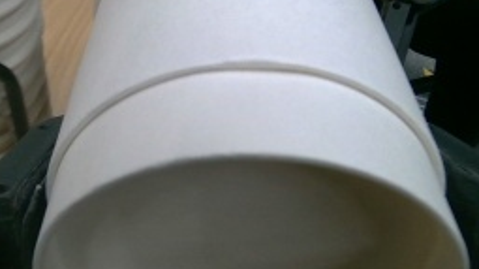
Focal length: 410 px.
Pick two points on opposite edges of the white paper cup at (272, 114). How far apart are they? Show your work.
True size: about 5.7 cm
Edges: (66, 114), (419, 114)
Apparent size = 419 - 66 = 353 px
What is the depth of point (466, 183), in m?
0.072
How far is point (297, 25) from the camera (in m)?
0.065
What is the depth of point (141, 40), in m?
0.069
